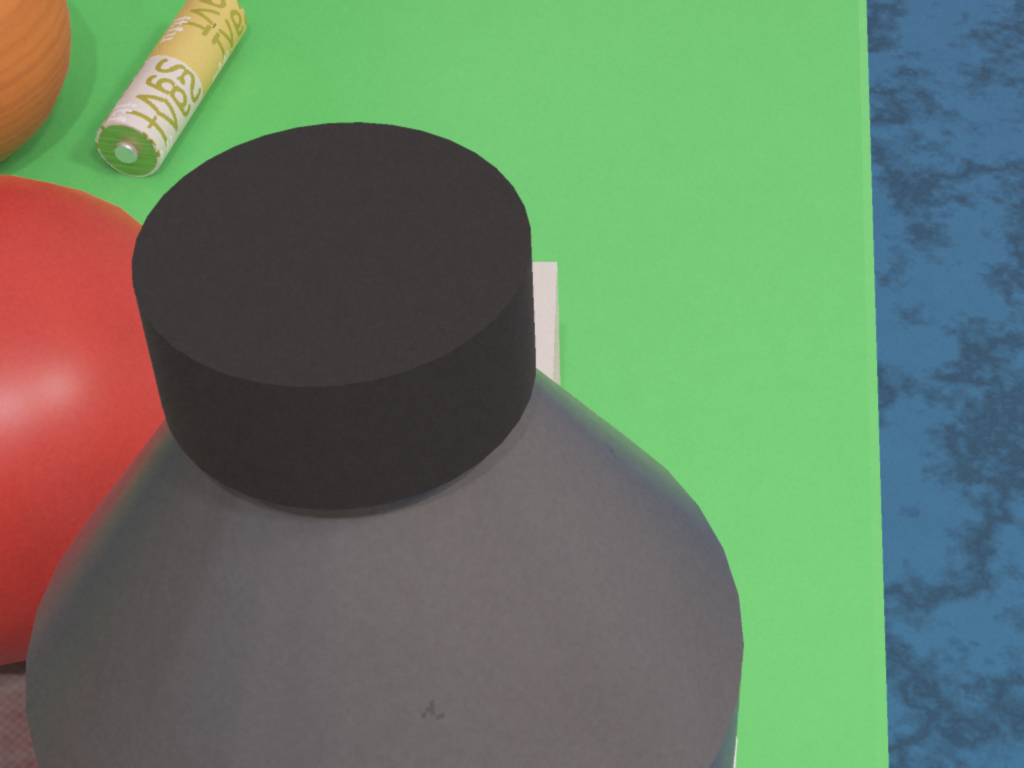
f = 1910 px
> Depth of pixel x=903, y=411 from the viewer? I need it in mm.
Pixel x=903, y=411 sits about 1416 mm away.
> How far is the battery at pixel x=170, y=86 from me, looking through this camera? I need it in mm.
It's roughly 397 mm from the lens.
> Estimate the camera's range to pixel x=34, y=564. I need it in mm.
The camera is 268 mm from pixel x=34, y=564.
> Please compute the straight-line distance between pixel x=454, y=696 and the battery at pixel x=170, y=86. I need it in mm.
271 mm or so.
> For this image, is the camera closer to pixel x=449, y=703 or not, when compared with pixel x=355, y=27? Write 1 for yes and 0 for no.
1
> Not the pixel distance, the real one: how far is pixel x=903, y=411 from pixel x=286, y=530? I need it in mm.
Straight line: 1306 mm.
> How far does pixel x=585, y=575 lie from the point of view of this shot? I need it in mm.
The camera is 156 mm from pixel x=585, y=575.
